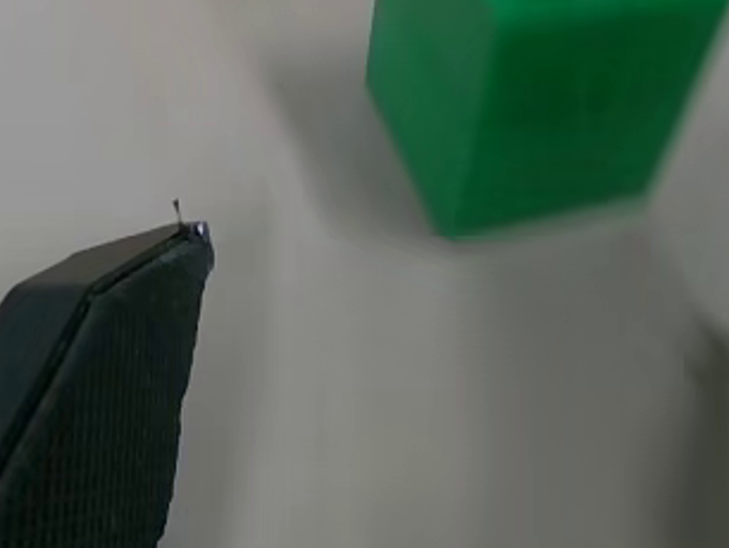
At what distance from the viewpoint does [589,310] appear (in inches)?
4.61

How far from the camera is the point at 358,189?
127 millimetres

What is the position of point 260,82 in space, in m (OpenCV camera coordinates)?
(-0.015, -0.028, 0.137)

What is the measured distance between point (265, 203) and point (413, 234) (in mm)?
20

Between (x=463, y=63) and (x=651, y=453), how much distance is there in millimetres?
49

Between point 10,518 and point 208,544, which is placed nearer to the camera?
point 10,518

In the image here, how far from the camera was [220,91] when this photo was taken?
13.5 cm

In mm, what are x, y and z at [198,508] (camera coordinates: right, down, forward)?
(-16, 23, 98)

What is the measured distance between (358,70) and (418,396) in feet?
0.18

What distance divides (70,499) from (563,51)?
2.54 inches

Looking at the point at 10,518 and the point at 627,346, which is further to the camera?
the point at 627,346

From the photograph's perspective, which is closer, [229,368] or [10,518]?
[10,518]

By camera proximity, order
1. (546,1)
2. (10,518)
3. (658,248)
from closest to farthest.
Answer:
(10,518) → (546,1) → (658,248)

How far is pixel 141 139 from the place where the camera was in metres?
0.13

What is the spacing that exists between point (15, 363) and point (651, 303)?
0.258 feet

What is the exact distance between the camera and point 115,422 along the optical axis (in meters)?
0.08

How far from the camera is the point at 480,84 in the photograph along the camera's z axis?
99 millimetres

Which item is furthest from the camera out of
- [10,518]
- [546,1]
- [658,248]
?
[658,248]

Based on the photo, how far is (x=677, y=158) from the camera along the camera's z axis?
134 mm

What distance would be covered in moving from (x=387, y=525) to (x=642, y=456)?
0.099 ft

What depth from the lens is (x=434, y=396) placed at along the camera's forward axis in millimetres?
108

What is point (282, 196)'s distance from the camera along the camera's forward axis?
0.409 ft

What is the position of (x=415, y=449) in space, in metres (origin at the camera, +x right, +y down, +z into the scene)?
(0.006, 0.019, 0.104)
